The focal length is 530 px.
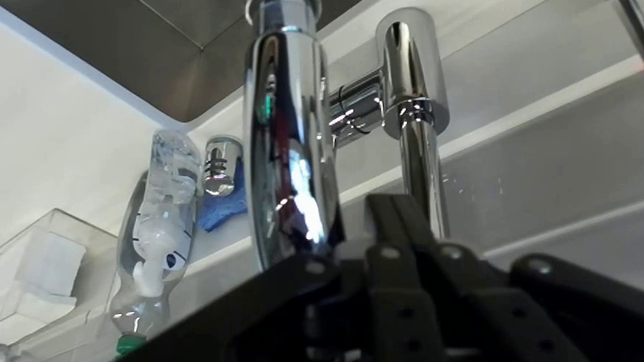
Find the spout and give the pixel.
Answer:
(288, 97)

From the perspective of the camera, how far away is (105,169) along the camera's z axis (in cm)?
66.8

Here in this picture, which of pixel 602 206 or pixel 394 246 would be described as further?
pixel 602 206

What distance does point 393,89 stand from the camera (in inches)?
17.52

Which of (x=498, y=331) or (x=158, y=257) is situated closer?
(x=498, y=331)

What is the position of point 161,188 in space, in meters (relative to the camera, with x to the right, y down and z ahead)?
(-0.178, 0.008, 0.584)

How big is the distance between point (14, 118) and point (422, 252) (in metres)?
0.60

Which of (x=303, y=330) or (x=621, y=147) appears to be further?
(x=621, y=147)

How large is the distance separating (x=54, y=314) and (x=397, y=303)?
801 millimetres

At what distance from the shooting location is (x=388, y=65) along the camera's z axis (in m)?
0.46

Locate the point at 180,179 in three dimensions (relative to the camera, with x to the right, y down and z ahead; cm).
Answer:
(-16.1, -0.2, 59.8)

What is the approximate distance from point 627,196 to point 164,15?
1.876ft

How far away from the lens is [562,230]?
38.1cm

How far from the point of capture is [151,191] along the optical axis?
58.2cm

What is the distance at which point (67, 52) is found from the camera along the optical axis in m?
0.54

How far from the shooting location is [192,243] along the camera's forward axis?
64.4cm

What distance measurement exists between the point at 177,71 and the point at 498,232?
1.471 feet

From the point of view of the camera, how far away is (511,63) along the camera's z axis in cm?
44.7
